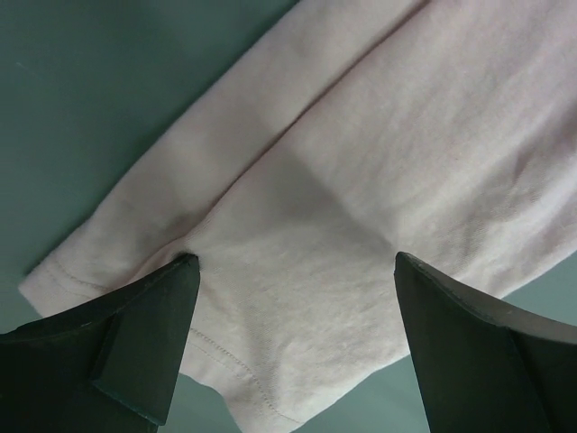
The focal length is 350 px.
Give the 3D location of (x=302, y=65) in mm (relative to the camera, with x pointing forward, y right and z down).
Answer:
(116, 3, -50)

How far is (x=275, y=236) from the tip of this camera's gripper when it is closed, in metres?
0.014

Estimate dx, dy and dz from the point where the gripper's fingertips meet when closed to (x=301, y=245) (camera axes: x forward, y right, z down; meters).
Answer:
(0.005, 0.003, -0.007)

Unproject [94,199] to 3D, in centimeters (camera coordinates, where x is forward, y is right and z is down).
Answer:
(13.2, -7.5, -0.7)

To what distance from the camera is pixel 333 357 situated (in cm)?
18.4

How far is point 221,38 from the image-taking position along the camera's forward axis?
11.0 centimetres

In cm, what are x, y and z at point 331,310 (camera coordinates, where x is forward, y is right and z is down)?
(17.0, 1.8, 4.5)

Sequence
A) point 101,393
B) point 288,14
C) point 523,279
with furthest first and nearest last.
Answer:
point 523,279 → point 288,14 → point 101,393

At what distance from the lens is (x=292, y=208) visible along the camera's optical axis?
145 millimetres

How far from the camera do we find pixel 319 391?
0.622ft

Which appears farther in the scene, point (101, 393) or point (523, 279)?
point (523, 279)

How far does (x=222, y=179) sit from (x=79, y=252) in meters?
0.067

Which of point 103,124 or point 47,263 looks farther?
point 47,263

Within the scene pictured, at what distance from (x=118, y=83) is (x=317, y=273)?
108 millimetres

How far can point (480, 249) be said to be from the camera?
0.497ft

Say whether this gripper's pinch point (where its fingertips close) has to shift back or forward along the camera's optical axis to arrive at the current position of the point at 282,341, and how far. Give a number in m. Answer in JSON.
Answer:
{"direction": "forward", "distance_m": 0.028}

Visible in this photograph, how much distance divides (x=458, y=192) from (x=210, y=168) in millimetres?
97

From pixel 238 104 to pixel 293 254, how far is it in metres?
0.069

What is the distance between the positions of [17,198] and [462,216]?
0.565ft

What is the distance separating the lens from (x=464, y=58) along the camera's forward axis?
0.112 metres

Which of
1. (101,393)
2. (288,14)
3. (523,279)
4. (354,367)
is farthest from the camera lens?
(354,367)

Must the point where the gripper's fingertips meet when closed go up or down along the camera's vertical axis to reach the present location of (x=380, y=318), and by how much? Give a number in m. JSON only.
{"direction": "down", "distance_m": 0.031}

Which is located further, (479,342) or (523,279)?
(523,279)

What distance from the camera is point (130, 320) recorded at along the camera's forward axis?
89 mm

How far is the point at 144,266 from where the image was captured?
0.148 m

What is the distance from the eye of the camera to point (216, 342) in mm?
178

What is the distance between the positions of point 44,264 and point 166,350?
7.2 cm
